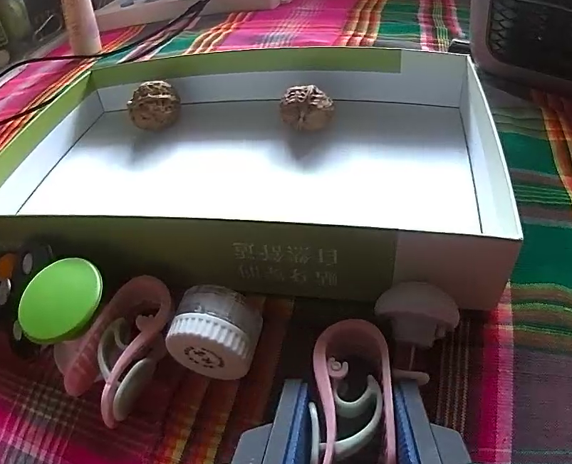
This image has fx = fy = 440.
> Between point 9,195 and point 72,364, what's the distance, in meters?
Looks like 0.136 m.
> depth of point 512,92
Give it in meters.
It's about 0.249 m away.
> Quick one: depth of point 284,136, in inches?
8.9 in, roughly.
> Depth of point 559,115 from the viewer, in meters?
I'd estimate 0.228 m.
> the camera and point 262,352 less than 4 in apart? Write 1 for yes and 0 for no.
0
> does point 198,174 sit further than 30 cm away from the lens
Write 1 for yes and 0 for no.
0
